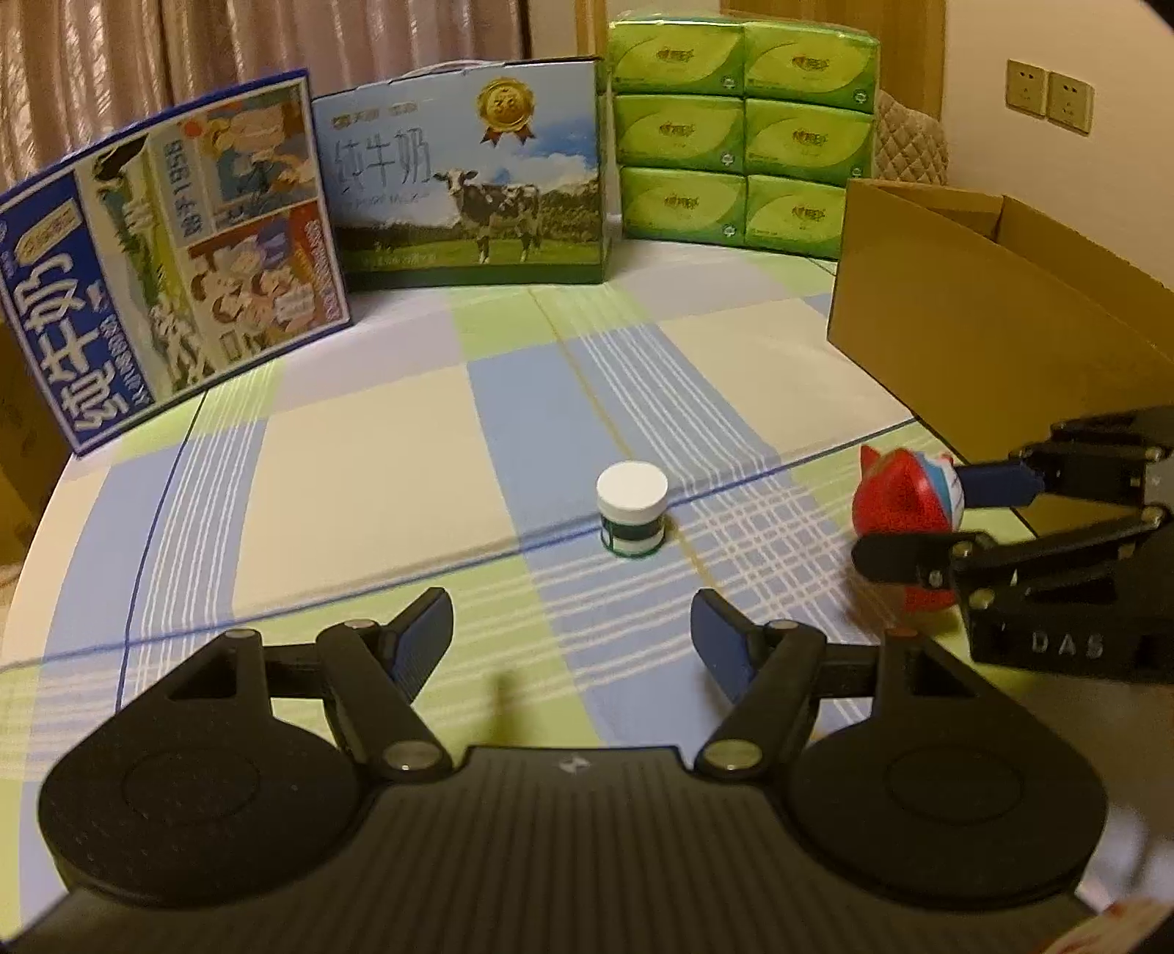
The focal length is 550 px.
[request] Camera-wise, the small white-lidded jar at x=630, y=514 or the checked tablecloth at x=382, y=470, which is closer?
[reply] the small white-lidded jar
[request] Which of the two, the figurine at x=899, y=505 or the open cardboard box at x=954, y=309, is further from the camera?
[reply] the open cardboard box
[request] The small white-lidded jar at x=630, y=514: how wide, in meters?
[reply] 0.029 m
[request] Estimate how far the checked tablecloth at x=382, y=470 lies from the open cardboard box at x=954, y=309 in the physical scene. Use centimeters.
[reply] 33.9 cm
